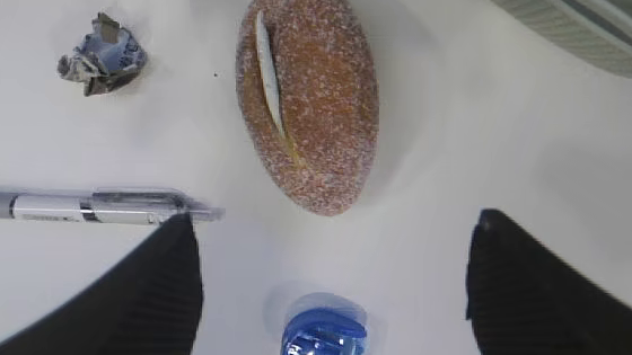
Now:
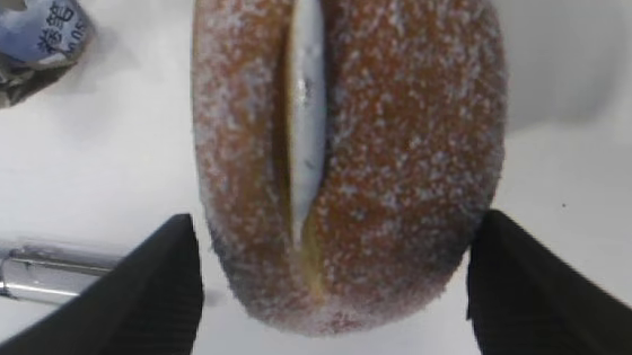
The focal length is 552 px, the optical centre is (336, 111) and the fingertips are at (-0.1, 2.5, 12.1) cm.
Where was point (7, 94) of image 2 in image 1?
[106, 86]
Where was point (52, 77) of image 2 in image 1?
[127, 80]
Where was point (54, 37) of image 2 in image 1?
[128, 60]
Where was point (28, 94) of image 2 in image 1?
[116, 88]
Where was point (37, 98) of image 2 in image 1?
[115, 96]
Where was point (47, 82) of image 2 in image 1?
[124, 83]
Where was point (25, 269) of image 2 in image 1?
[105, 203]
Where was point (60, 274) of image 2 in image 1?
[129, 202]
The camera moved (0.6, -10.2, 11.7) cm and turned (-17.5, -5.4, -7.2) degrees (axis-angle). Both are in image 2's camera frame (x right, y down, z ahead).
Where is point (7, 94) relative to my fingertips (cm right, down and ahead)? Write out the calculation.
In image 1: (106, 86)
Lens distortion: small
Without the rotation = (106, 86) rotated by (17.5, 5.4, 7.2) degrees = (167, -114)
Disparity in y = -114 - 94 = -208 px
Pixels from centre = -114 - 111 = -225 px
Depth = (focal length × move down - pixels from centre × move ahead) / disparity = (552 × (-10.2) - (-225) × 11.7) / (-208) = (-5630.4 - (-2632.5)) / (-208) = -2997.9 / (-208) = 14.4 cm
Right of the camera = (x - centre x) × depth / focal length = (7 - 336) × 14.4 / 552 = -8.6 cm
Down from the camera = (y - centre y) × depth / focal length = (94 - 111) × 14.4 / 552 = -0.4 cm
Offset = (right, down, depth) - fingertips = (-8.6, -0.4, 14.4) - (-0.1, 2.5, 12.1) = (-8.5, -2.9, 2.3) cm
Between the fingers? no
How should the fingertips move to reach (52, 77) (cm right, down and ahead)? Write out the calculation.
In image 1: (127, 80)
Lens distortion: small
Without the rotation = (127, 80) rotated by (17.5, 5.4, 7.2) degrees = (189, -118)
Disparity in y = -118 - 77 = -195 px
Pixels from centre = -118 - 111 = -229 px
Depth = (focal length × move down - pixels from centre × move ahead) / disparity = (552 × (-10.2) - (-229) × 11.7) / (-195) = (-5630.4 - (-2679.3)) / (-195) = -2951.1 / (-195) = 15.1 cm
Right of the camera = (x - centre x) × depth / focal length = (52 - 336) × 15.1 / 552 = -7.8 cm
Down from the camera = (y - centre y) × depth / focal length = (77 - 111) × 15.1 / 552 = -0.9 cm
Offset = (right, down, depth) - fingertips = (-7.8, -0.9, 15.1) - (-0.1, 2.5, 12.1) = (-7.7, -3.4, 3.0) cm
Between the fingers? no
